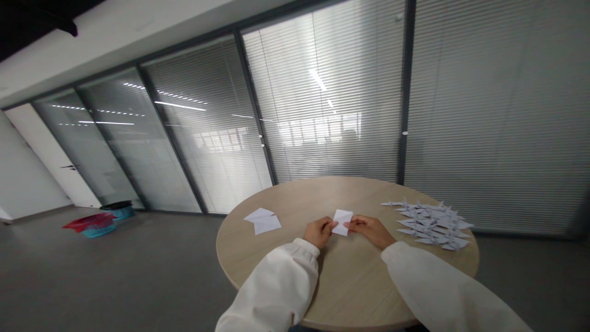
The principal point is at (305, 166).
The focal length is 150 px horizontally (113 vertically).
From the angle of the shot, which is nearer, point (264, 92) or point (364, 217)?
point (364, 217)

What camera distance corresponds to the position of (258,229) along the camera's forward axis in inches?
19.87

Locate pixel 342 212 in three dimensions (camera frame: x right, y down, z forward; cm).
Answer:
(9.7, 16.2, 39.1)

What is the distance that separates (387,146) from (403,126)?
0.679 ft

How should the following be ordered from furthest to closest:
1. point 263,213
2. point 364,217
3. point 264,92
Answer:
point 264,92 > point 263,213 > point 364,217

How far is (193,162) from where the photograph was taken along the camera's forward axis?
66.80 inches

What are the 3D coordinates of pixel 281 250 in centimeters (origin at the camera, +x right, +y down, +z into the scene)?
(-5.2, 24.1, 31.7)

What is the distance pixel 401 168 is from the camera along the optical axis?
1.148m

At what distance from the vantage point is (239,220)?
558mm

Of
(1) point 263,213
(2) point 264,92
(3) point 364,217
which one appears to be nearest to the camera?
(3) point 364,217

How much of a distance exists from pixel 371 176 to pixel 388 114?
68.1 cm

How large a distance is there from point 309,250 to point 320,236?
0.045 metres

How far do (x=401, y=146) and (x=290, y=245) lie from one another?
1129 millimetres

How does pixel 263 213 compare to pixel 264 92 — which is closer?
pixel 263 213

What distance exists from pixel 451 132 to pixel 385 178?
60.6 cm

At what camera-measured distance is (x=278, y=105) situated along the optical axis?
1.189 m

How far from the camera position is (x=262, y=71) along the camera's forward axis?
1128 mm

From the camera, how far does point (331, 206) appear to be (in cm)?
61.8

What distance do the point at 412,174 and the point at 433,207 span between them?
745 millimetres

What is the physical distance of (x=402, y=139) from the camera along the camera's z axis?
3.459ft

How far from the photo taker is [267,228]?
50.4 centimetres

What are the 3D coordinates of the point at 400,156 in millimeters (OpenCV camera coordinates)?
(715, -102, 1104)
